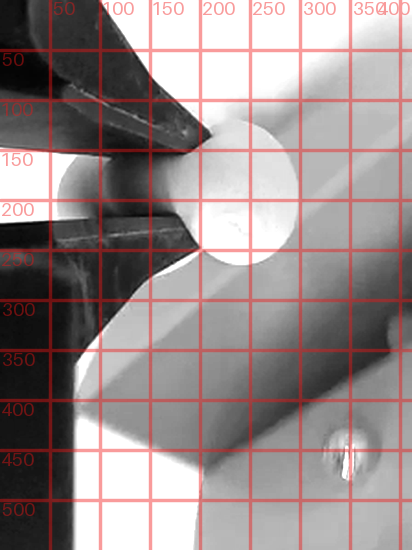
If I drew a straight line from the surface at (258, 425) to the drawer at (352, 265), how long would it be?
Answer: Straight-line distance, the surface at (258, 425) to the drawer at (352, 265): 9.8 cm.
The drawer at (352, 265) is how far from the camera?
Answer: From the viewpoint of this photo, the drawer at (352, 265) is 37.9 cm away.
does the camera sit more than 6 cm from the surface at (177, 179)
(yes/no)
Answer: yes
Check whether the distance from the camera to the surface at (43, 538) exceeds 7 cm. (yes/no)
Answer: no
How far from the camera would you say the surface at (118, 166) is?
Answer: The surface at (118, 166) sits 13.7 cm from the camera.
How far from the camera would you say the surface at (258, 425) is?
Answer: From the lens, the surface at (258, 425) is about 39.1 cm away.
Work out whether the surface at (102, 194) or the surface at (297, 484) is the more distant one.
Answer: Of the surface at (102, 194) and the surface at (297, 484), the one farther from the camera is the surface at (297, 484).
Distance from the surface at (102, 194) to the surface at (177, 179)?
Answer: Straight-line distance, the surface at (177, 179) to the surface at (102, 194): 1.8 cm.
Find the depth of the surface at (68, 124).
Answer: The photo places the surface at (68, 124) at a depth of 9.1 cm.
